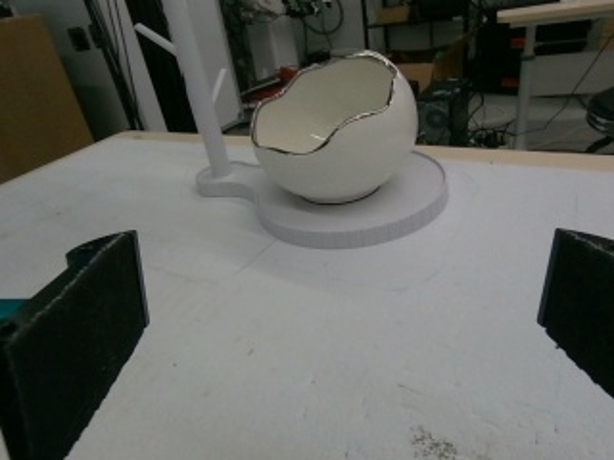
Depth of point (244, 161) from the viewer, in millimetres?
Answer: about 495 millimetres
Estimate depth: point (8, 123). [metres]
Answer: about 1.408 metres
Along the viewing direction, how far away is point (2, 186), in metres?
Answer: about 0.558 metres
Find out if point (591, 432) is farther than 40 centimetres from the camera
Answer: no
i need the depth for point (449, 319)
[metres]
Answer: about 0.235 metres
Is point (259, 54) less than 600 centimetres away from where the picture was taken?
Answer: yes
